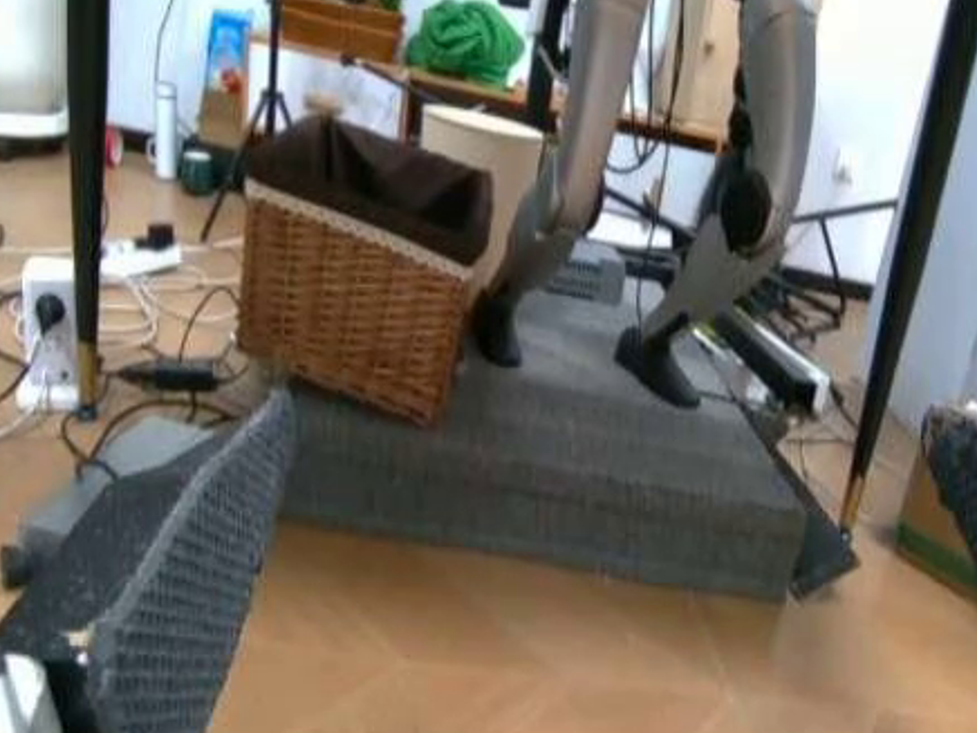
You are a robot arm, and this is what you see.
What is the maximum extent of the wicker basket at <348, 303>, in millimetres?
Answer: close to 297 millimetres
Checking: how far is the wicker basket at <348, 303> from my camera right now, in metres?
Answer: Maybe 0.977 metres.
